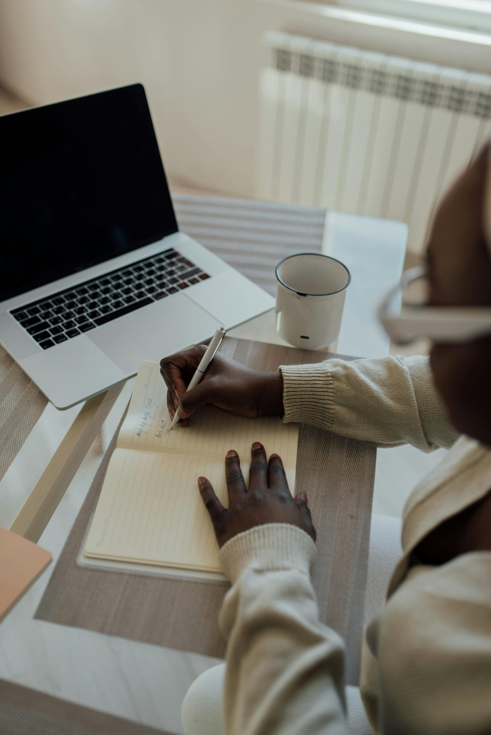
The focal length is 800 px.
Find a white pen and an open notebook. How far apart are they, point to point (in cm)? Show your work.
White pen: at (203, 365), depth: about 88.6 cm
Open notebook: at (170, 476), depth: about 83.1 cm
Offset in the image plane: about 12.0 cm
Depth offset = 88.6 - 83.1 = 5.5 cm
Distance = sqrt(offset in the image plane^2 + depth offset^2) = sqrt(12.0^2 + 5.5^2) = 13.2 cm
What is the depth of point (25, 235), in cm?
100.2
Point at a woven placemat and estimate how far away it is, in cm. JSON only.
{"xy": [200, 600], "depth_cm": 74.6}
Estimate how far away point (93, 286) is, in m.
1.048
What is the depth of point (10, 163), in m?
0.968
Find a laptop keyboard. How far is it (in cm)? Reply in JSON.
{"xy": [107, 297], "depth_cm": 103.5}
